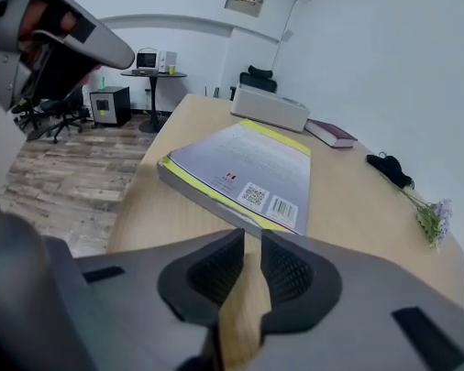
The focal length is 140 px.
is the surface at 243,95 nearer to camera compared to the table at 366,217 Answer: No
is the white box at 270,107 nearer to camera compared to the surface at 150,54 Answer: Yes
is the dark red book at 331,132 nearer to camera compared to the surface at 357,178 Answer: No
is the surface at 146,230 nearer to camera compared to the surface at 139,167 Answer: Yes
is the surface at 132,136 nearer to camera compared to the surface at 204,228 Answer: No
Can you estimate how far the dark red book at 331,132 is from the table at 366,217? Answer: About 337 mm
Give an estimate of the distance between the surface at 150,54 and the white box at 270,107. Answer: About 1682 mm
How distant is the surface at 139,167 from the surface at 357,178? Answer: About 462 mm
